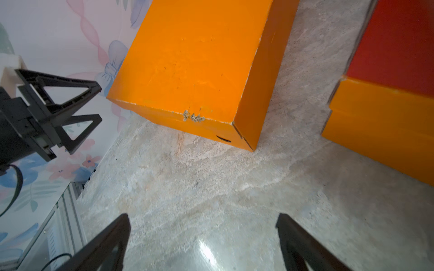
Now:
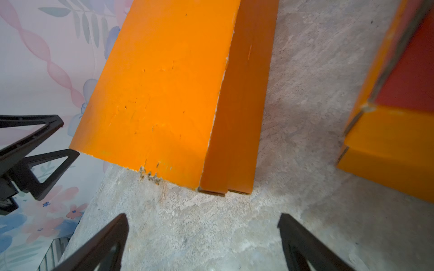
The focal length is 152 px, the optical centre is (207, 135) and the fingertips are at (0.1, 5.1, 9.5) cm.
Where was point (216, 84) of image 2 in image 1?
[250, 56]
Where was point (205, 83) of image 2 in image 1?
[240, 56]
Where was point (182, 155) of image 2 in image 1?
[220, 103]
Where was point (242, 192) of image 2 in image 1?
[250, 147]
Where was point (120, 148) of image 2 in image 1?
[164, 99]
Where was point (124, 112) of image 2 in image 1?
[164, 71]
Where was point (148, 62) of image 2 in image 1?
[187, 33]
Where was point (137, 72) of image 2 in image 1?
[176, 40]
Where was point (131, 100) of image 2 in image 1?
[170, 63]
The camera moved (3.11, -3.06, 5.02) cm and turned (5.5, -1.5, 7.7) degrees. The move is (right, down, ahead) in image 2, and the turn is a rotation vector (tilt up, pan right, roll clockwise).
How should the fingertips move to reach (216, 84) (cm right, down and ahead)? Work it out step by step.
Same point in image 1: (250, 56)
Lens distortion: small
With the camera's turn undone = (250, 56) rotated by (-5.5, 1.5, -7.7) degrees = (243, 68)
Shift in x = 243 - 216 = 27 px
Pixels from centre = 243 - 207 = 36 px
Depth = (focal length · move right - pixels from centre · move ahead) / shift = (152 · 3.11 - 36 · 5.02) / 27 = (472.72 - 180.72) / 27 = 292 / 27 = 10.8 cm
Right of the camera ≈ 0.6 cm
Down from the camera ≈ -3.4 cm
Offset = (right, down, depth) - fingertips = (0.6, -3.4, 10.8) - (0.1, 5.1, 9.5) = (0.5, -8.5, 1.3) cm
Between the fingers? no
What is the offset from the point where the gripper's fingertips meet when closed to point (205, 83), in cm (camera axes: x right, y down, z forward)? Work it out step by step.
Same point in image 1: (240, 56)
Lens distortion: small
With the camera's turn undone = (240, 56) rotated by (-5.5, 1.5, -7.7) degrees = (233, 70)
Shift in x = 233 - 205 = 28 px
Pixels from centre = 233 - 207 = 26 px
Depth = (focal length · move right - pixels from centre · move ahead) / shift = (152 · 3.11 - 26 · 5.02) / 28 = (472.72 - 130.52) / 28 = 342.2 / 28 = 12.2 cm
Right of the camera ≈ -0.2 cm
Down from the camera ≈ -3.9 cm
Offset = (right, down, depth) - fingertips = (-0.2, -3.9, 12.2) - (0.1, 5.1, 9.5) = (-0.3, -9.0, 2.7) cm
Between the fingers? no
